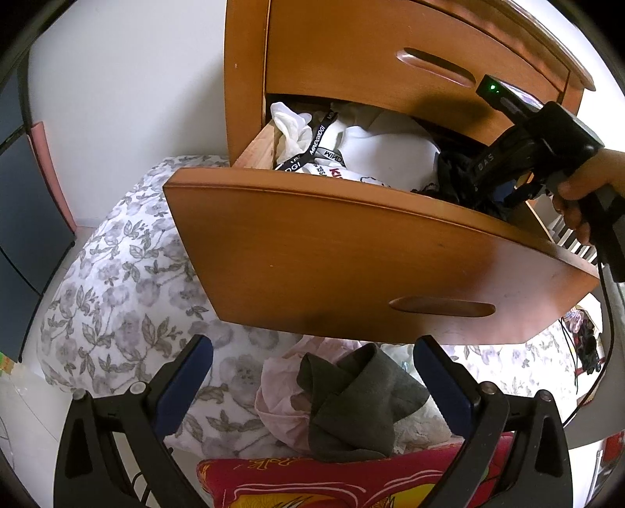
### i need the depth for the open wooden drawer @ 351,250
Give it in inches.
4.8

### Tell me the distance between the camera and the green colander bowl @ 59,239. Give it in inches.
green colander bowl not found

